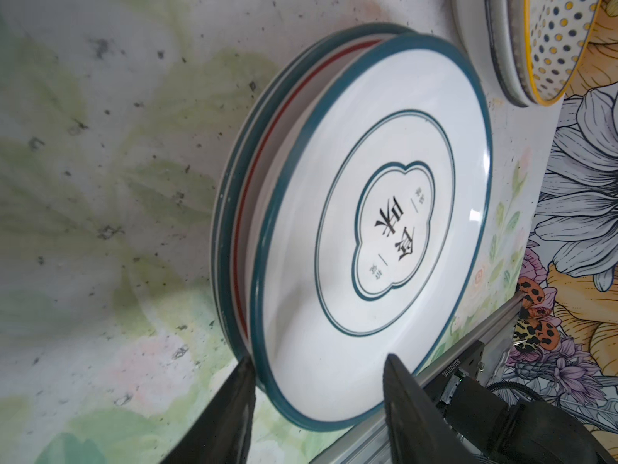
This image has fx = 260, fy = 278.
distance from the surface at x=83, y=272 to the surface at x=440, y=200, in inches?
7.3
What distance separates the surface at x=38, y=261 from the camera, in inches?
3.6
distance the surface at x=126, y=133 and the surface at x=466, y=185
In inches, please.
7.5
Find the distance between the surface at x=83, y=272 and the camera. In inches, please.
3.9
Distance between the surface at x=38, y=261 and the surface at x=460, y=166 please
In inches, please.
8.2
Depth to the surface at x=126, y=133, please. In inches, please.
3.8
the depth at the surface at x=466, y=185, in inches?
6.8
